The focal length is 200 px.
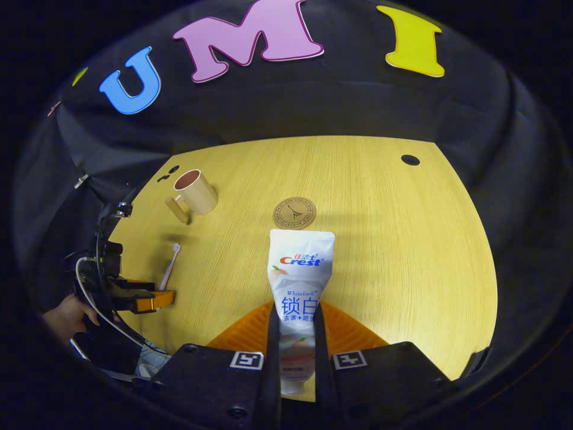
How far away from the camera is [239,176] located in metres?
0.539

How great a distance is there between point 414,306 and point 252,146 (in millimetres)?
701

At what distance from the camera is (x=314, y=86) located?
407 mm

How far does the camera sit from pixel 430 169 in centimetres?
41.7

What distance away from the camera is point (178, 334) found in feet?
0.841

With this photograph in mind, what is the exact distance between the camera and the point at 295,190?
0.453 meters

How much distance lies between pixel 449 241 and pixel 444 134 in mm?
434

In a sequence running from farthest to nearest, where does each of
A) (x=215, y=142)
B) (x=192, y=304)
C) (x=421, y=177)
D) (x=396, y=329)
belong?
1. (x=215, y=142)
2. (x=421, y=177)
3. (x=192, y=304)
4. (x=396, y=329)

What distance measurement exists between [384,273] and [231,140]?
677 millimetres

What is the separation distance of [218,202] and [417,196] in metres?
0.487

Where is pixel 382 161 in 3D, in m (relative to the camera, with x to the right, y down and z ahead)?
(0.263, -0.170, 0.471)

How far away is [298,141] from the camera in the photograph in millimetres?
612

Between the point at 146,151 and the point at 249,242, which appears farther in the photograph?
the point at 146,151

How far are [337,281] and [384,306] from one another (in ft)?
0.301

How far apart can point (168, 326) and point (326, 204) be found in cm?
44.5

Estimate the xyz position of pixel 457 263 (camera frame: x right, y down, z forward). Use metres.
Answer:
(0.315, 0.099, 0.241)

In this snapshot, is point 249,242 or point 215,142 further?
point 215,142

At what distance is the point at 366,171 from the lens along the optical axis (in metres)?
0.453

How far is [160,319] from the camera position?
0.280 m

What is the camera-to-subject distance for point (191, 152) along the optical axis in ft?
2.476

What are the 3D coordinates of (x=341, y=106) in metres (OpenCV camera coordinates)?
(0.151, -0.356, 0.456)

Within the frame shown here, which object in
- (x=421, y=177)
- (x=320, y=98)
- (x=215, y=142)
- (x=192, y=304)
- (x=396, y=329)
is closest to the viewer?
(x=396, y=329)
